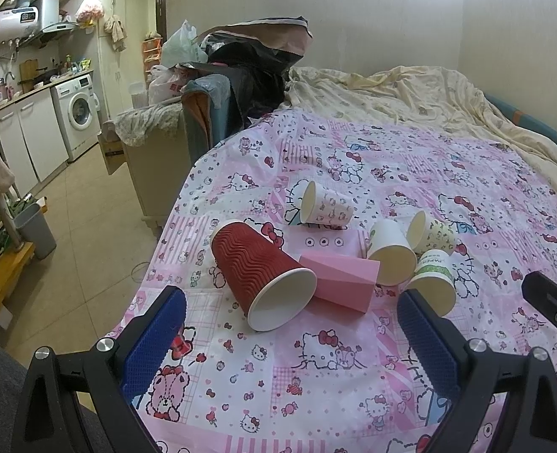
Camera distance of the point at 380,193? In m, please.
0.522
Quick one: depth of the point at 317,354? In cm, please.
25.5
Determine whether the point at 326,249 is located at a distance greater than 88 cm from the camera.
No.
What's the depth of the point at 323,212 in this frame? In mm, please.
389
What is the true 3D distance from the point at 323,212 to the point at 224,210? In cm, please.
16.5
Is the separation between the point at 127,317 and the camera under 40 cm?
Yes.
